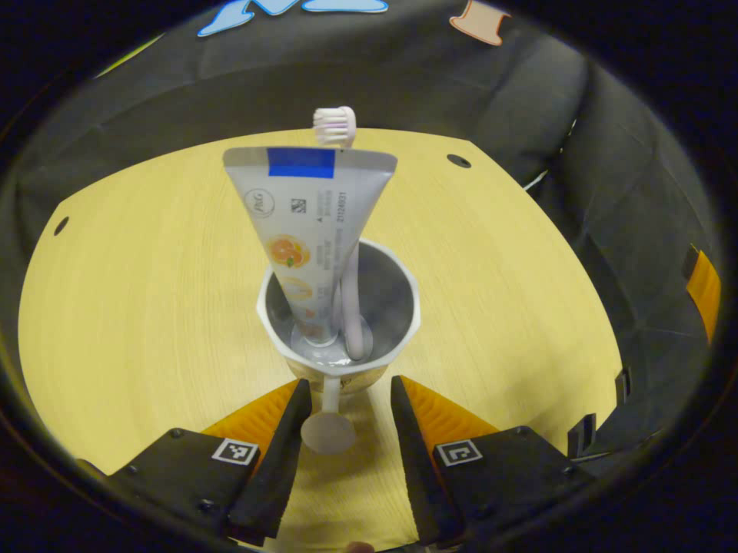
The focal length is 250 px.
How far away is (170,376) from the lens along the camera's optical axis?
0.470 ft

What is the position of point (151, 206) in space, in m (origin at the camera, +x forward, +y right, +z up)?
(0.230, -0.301, 0.116)

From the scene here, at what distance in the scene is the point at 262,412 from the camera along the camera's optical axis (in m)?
0.089

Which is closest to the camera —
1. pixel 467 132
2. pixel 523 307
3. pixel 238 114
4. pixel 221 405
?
pixel 221 405

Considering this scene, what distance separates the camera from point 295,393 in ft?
0.372

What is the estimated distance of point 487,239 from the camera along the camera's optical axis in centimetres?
30.3

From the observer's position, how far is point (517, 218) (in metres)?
0.352

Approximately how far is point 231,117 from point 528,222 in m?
0.600

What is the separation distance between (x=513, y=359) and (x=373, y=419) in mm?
160

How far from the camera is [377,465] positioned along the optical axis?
0.142 m

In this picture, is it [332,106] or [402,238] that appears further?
[332,106]

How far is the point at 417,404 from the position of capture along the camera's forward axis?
0.349ft

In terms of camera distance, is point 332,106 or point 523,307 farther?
point 332,106

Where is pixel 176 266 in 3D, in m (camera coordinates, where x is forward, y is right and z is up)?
(0.200, -0.200, 0.014)

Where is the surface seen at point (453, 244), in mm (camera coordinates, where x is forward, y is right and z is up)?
(284, 102, 44)

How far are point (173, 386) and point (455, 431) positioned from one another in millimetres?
214

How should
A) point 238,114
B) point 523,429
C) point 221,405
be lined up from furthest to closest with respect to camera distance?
point 238,114, point 221,405, point 523,429

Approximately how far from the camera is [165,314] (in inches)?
6.76

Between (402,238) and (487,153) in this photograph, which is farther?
(487,153)

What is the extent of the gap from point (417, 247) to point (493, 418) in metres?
0.223

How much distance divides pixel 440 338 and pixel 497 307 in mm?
88

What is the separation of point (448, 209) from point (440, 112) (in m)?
0.343

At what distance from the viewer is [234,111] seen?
0.319 metres
